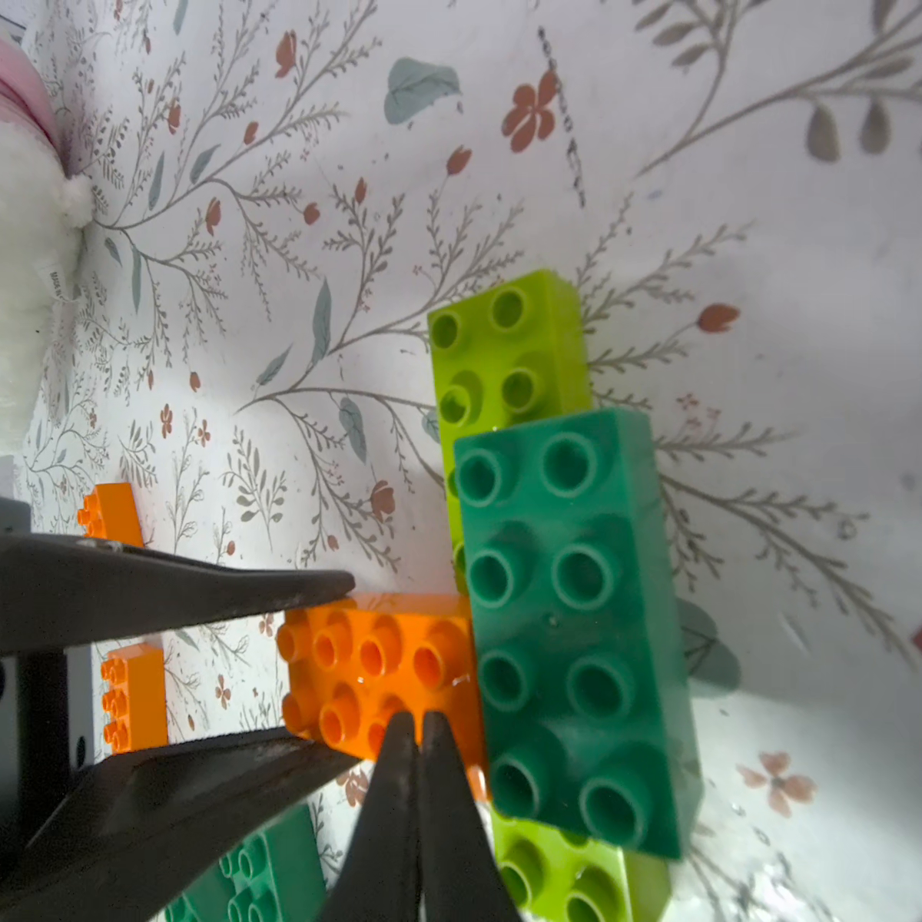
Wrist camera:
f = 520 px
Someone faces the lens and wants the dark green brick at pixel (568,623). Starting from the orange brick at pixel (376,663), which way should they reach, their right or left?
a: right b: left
b
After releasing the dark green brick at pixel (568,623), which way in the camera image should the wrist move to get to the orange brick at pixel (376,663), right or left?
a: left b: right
a
